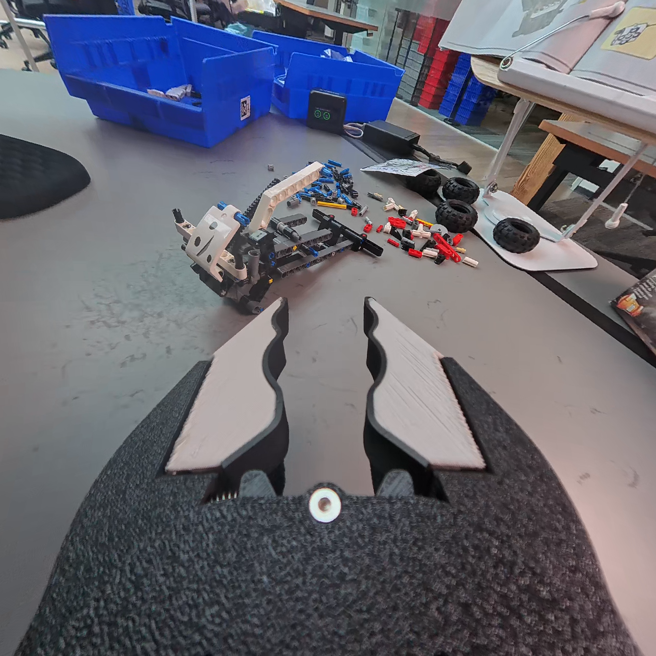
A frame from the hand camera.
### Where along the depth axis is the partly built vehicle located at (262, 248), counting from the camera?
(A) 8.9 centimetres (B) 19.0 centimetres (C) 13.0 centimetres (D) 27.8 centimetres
B

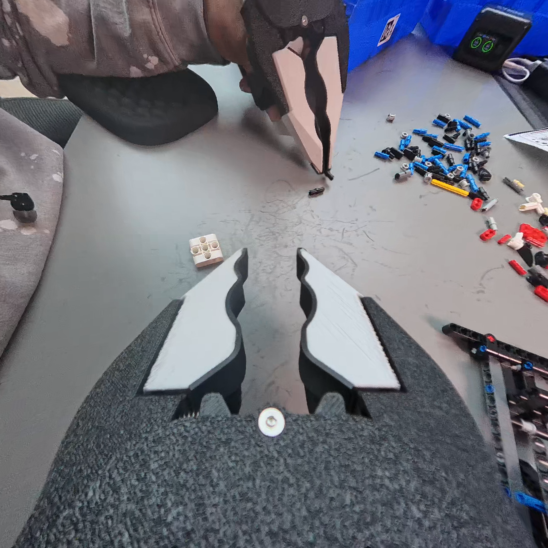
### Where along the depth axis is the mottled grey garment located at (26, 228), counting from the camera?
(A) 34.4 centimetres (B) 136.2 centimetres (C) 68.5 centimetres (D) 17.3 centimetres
D

